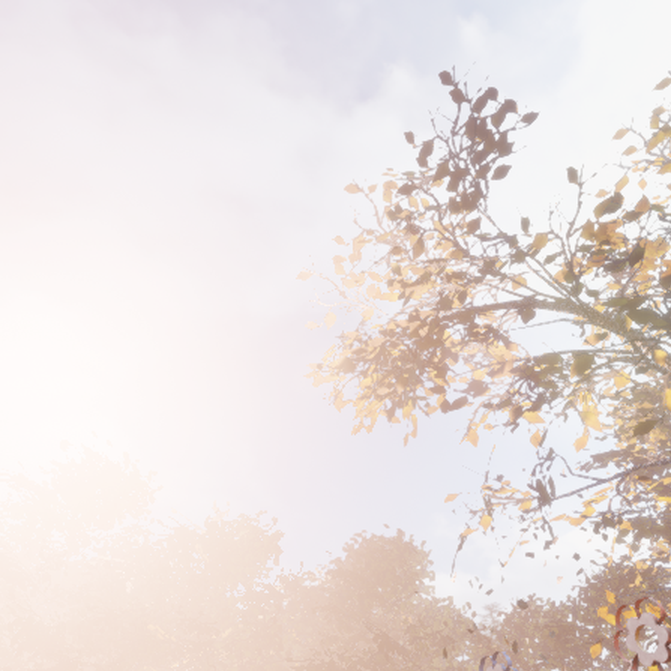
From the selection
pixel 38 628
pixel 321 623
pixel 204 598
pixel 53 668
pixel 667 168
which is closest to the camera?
pixel 667 168

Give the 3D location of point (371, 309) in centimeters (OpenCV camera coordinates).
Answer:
(181, -113, 2242)

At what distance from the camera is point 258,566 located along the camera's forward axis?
68431mm

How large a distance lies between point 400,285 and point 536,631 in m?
44.9

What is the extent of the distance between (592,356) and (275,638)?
200ft

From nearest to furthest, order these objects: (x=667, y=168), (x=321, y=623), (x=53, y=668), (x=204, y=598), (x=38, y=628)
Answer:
1. (x=667, y=168)
2. (x=53, y=668)
3. (x=38, y=628)
4. (x=204, y=598)
5. (x=321, y=623)

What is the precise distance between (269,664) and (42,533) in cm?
3227

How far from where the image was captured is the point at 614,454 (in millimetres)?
39947

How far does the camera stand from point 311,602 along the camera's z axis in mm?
75331

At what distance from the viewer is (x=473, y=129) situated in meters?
17.6

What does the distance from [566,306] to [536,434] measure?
669 cm

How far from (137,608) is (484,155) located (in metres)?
60.3

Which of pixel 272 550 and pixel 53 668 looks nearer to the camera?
pixel 53 668

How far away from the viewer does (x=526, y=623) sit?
160ft

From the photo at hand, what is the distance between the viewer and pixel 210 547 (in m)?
62.4

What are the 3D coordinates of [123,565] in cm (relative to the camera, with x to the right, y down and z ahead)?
(-2476, 2755, 5875)

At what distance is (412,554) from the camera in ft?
168

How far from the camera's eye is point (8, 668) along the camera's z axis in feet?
147

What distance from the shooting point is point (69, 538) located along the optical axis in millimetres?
61448

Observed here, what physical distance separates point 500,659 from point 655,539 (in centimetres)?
2417

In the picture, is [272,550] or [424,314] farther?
[272,550]

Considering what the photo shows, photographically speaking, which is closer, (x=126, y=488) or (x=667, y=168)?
(x=667, y=168)

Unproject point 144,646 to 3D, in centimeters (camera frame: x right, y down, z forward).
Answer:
(-1920, 3196, 4964)
